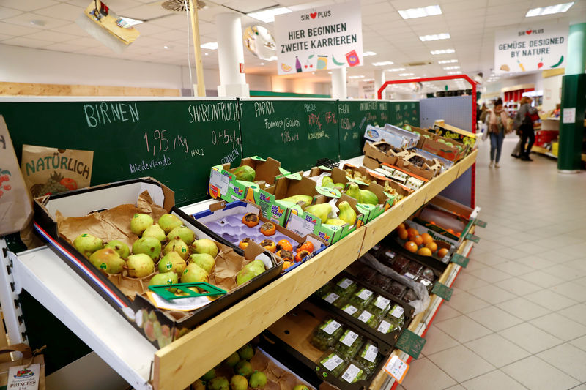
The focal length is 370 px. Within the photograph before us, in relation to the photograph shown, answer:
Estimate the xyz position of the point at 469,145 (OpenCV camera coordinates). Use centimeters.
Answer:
(206, -57, 427)

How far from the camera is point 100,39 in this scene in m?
2.43

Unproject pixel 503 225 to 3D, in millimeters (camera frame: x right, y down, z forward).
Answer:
(2884, 411, 5027)

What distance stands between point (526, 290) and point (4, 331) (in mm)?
3726

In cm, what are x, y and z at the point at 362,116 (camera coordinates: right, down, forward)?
(72, -80, 376)

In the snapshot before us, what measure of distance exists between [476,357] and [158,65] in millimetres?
13454

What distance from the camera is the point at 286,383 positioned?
1.67 meters

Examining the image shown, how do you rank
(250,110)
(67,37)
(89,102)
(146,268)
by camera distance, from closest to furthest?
(146,268), (89,102), (250,110), (67,37)

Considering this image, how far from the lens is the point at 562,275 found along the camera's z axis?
11.5ft

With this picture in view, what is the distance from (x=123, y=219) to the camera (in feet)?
4.58

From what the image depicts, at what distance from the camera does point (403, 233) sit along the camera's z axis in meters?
3.41

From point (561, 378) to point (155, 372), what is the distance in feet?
8.24

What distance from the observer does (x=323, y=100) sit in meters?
3.03

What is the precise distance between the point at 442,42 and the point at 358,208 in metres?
11.2

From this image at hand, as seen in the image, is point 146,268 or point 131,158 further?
point 131,158

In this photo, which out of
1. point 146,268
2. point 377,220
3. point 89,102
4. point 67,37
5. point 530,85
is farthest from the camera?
point 530,85

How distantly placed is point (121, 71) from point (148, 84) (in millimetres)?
1051

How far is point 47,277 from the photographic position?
1080 millimetres

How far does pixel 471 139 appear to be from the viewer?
433cm

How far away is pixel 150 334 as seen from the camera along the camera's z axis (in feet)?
2.94

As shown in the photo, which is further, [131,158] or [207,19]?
[207,19]

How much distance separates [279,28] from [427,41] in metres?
7.96

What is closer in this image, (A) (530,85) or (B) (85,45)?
(B) (85,45)
